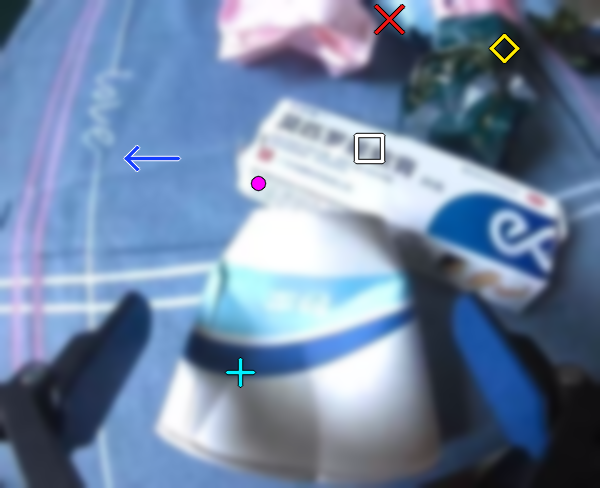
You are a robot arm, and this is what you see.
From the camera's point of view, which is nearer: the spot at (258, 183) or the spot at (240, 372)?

spot at (240, 372)

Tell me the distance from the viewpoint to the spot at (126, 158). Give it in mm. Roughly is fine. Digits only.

175

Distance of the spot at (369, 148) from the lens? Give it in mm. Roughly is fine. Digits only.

147

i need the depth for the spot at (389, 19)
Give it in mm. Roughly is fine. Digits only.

189

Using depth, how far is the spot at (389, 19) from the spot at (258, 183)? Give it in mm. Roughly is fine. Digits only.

132

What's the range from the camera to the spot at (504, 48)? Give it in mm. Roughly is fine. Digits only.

139

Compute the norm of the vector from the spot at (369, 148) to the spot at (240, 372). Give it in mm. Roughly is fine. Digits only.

97

